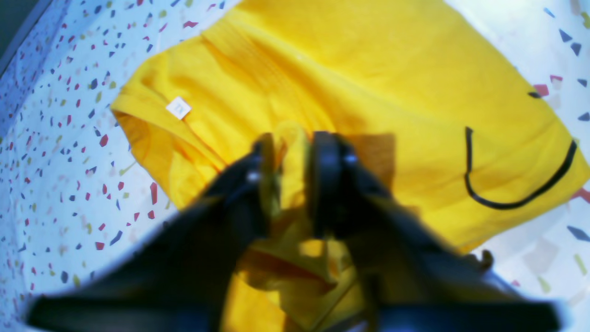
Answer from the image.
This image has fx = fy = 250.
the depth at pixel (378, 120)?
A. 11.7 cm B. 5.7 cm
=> A
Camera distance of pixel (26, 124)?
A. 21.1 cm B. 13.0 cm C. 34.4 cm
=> C
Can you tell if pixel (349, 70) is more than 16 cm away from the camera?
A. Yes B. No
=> B
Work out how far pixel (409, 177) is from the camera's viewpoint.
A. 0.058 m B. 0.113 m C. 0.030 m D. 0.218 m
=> B
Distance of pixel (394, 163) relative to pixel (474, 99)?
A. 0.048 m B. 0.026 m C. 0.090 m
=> A
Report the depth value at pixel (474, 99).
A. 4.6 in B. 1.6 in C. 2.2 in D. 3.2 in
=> A
